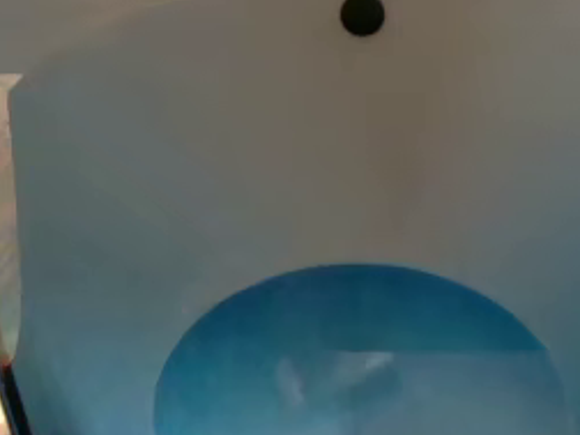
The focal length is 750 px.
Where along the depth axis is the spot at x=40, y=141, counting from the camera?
Approximately 6.8 centimeters.

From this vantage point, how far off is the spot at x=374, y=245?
Approximately 6.9 centimeters.

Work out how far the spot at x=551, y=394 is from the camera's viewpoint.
Approximately 7.4 centimeters.

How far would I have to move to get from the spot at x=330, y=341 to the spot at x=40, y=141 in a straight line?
Approximately 3.2 centimeters.

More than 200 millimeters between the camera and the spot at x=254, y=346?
Nope.

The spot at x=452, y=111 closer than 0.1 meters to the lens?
Yep.

